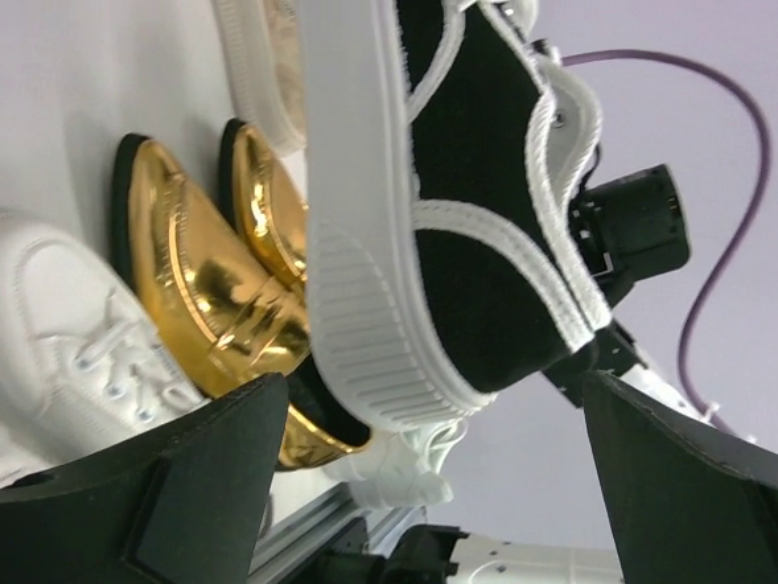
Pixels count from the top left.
Which is farther from the tips of the gripper's fingers, the sole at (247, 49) or the chunky white sneaker at (89, 377)?
sole
Quick one: is the chunky white sneaker at (89, 377) farther from the lens than the black-and-white sneaker at (453, 138), or closer?
farther
Which horizontal direction in the frame leads the black-and-white sneaker at (453, 138) to the chunky white sneaker at (89, 377)?
left
Which way in the image, up or down, should the robot move the chunky white sneaker at (89, 377) to put it at the black-and-white sneaker at (453, 138)?
up
